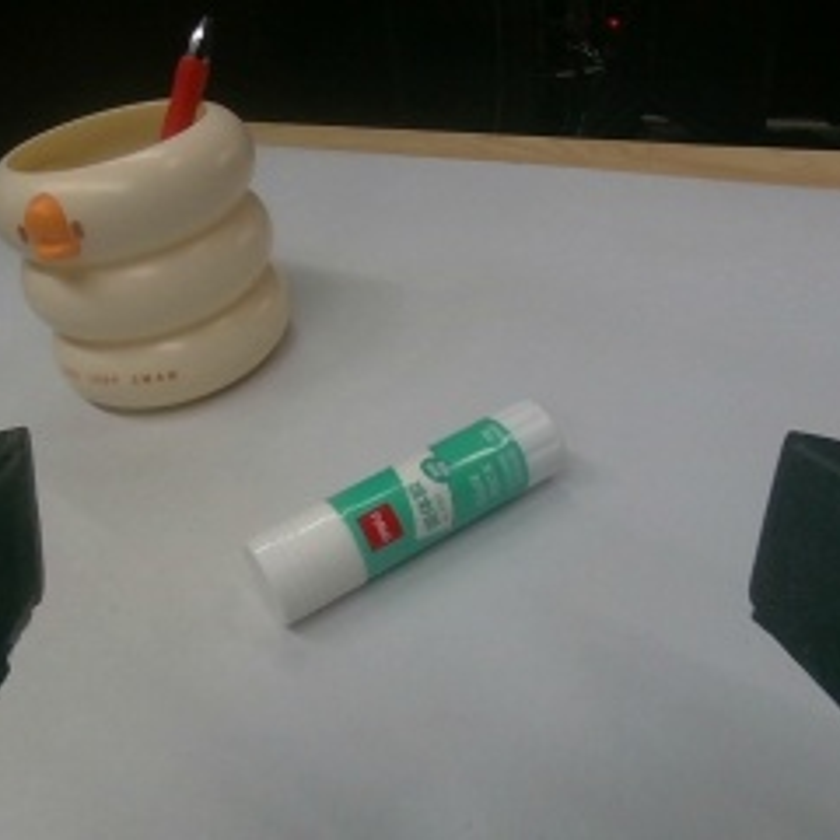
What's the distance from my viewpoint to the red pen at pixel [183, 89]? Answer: about 294 mm
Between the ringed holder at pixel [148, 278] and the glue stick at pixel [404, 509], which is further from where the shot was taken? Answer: the ringed holder
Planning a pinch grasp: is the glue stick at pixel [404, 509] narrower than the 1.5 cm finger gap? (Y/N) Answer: N
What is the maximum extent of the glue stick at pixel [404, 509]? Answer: about 97 mm
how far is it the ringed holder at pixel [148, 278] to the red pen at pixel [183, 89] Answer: about 82 mm
